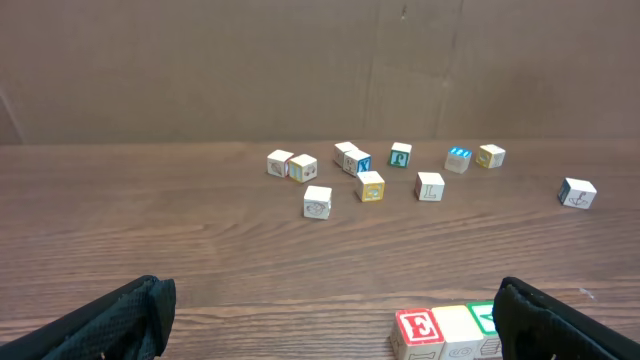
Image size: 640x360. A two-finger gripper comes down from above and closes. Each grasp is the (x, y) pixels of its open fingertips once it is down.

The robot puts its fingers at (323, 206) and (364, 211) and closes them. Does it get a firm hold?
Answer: No

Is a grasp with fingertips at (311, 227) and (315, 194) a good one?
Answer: Yes

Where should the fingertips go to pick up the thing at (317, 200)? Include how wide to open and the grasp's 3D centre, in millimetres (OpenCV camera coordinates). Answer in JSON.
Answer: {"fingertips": [[297, 207], [338, 212]], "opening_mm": 53, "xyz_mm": [-4, 36, 411]}

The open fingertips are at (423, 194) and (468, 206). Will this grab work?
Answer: No

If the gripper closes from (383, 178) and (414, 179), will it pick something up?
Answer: No

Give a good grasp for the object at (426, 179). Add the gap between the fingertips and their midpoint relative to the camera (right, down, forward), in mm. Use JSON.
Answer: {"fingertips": [[407, 187], [449, 199]], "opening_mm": 60, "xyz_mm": [150, 17, 456]}

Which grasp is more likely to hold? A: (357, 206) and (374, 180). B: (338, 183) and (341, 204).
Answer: A

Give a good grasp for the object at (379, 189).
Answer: [[350, 193], [386, 191]]

